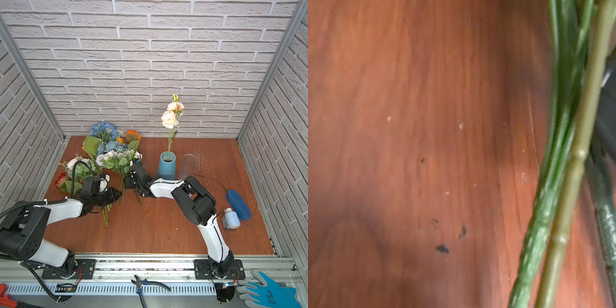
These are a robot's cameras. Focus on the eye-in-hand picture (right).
farther from camera: the spot at pixel 612,93 or the spot at pixel 403,246? Answer in a sentence.
Between the spot at pixel 612,93 and the spot at pixel 403,246, the object deeper in the scene is the spot at pixel 403,246.
For this image, determine the depth of the spot at pixel 338,47. Answer in a sentence.
In camera coordinates, the spot at pixel 338,47 has a depth of 108 millimeters.
Tell me if the spot at pixel 571,18 is farther away than the spot at pixel 467,91. (yes/no)
No.
Need depth of the spot at pixel 335,144 from the camera. Answer in a sentence.
The range from the camera to the spot at pixel 335,144 is 105 millimeters.
How far back from the lens is the spot at pixel 379,185? Answer in a sentence.
The photo places the spot at pixel 379,185 at a depth of 109 millimeters.
So how far is the spot at pixel 379,185 from the spot at pixel 467,91? Answer in a sentence.
In the real scene, the spot at pixel 379,185 and the spot at pixel 467,91 are separated by 41 millimeters, point to point.
